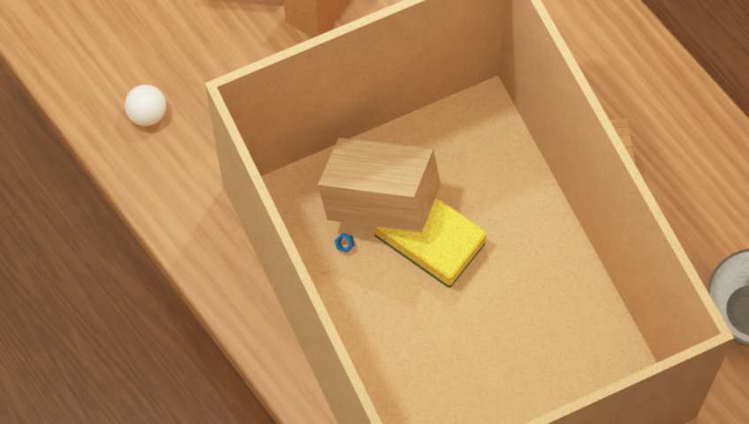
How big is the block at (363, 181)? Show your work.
Real span ≈ 11.0 cm
Edges: (321, 176), (437, 192)
Span in the image = √((437 - 321)² + (192 - 176)²) = 117 px
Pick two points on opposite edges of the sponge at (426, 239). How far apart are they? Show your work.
Real span ≈ 6.3 cm
Edges: (411, 262), (449, 207)
Span in the image = √((449 - 411)² + (262 - 207)²) = 67 px
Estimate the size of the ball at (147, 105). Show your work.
Real span ≈ 3.9 cm
Edges: (124, 105), (165, 105)
Span in the image = 165 - 124 = 41 px
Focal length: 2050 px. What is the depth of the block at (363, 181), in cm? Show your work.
Depth = focal length · real span / span in the image = 2050 · 11.0 / 117 = 192.7 cm
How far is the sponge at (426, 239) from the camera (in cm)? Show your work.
Depth = focal length · real span / span in the image = 2050 · 6.3 / 67 = 192.8 cm
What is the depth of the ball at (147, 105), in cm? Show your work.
Depth = focal length · real span / span in the image = 2050 · 3.9 / 41 = 195.0 cm
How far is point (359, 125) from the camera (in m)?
1.98
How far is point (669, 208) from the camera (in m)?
1.97
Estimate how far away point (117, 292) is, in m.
2.82
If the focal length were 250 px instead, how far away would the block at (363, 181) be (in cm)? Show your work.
Depth = focal length · real span / span in the image = 250 · 11.0 / 117 = 23.5 cm
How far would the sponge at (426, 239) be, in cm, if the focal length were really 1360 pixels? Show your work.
Depth = focal length · real span / span in the image = 1360 · 6.3 / 67 = 127.9 cm
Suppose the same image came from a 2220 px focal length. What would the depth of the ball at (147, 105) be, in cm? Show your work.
Depth = focal length · real span / span in the image = 2220 · 3.9 / 41 = 211.2 cm
